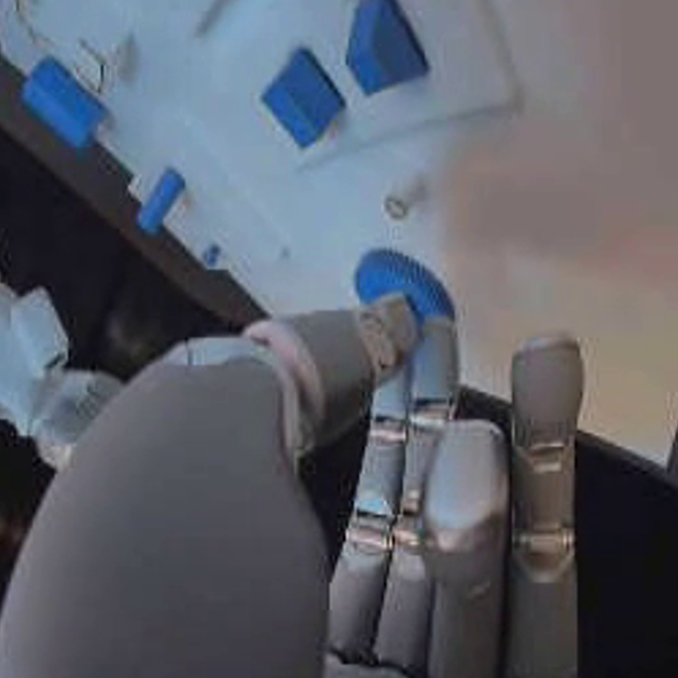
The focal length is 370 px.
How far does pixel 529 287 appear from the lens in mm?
150

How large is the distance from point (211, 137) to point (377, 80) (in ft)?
0.44

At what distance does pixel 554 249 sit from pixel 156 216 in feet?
0.73

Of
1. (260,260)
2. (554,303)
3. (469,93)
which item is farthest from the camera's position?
(260,260)

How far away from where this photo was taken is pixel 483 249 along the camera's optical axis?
0.15 meters

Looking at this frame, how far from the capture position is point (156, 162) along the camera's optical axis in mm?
252

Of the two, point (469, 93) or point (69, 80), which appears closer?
point (469, 93)

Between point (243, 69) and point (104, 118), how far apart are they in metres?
0.18

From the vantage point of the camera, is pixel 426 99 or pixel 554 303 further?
pixel 554 303

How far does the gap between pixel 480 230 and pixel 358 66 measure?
0.08 metres

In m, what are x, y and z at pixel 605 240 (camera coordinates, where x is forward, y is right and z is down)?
(0.108, 0.089, -0.031)

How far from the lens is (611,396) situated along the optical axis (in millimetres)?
155

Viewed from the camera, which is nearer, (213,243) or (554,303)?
(554,303)

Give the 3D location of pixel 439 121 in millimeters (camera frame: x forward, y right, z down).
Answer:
(114, 33, -57)

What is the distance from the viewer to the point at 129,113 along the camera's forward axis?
21.8 centimetres

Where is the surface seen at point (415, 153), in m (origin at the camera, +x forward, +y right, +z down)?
(0.137, 0.029, -0.057)

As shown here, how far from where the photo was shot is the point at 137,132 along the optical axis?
233 millimetres

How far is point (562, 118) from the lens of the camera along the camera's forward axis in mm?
90

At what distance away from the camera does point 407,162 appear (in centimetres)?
14.2

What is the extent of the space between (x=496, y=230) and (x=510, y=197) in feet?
0.06

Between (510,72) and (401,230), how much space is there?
0.09 m

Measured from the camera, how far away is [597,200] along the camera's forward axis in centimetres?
10.0

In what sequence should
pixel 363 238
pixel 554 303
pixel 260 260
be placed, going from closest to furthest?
pixel 554 303, pixel 363 238, pixel 260 260
